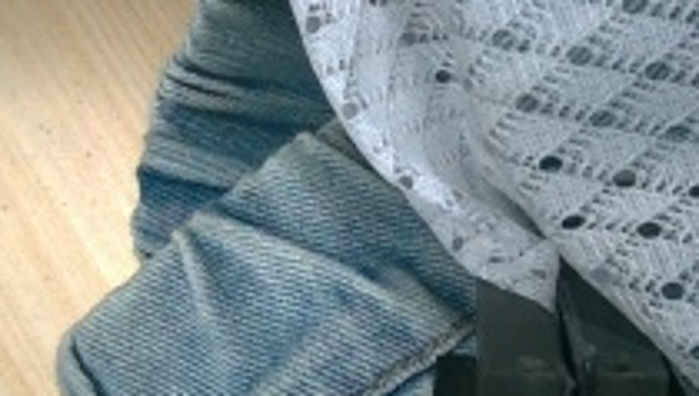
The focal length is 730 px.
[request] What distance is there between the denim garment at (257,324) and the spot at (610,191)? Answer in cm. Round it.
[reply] 6 cm.
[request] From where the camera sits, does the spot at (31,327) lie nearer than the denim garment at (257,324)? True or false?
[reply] False.
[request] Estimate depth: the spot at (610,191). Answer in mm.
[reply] 86 mm.
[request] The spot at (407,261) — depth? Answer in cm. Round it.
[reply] 12 cm.
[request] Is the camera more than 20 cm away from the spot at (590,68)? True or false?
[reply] False.
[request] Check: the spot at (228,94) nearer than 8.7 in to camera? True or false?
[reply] True.
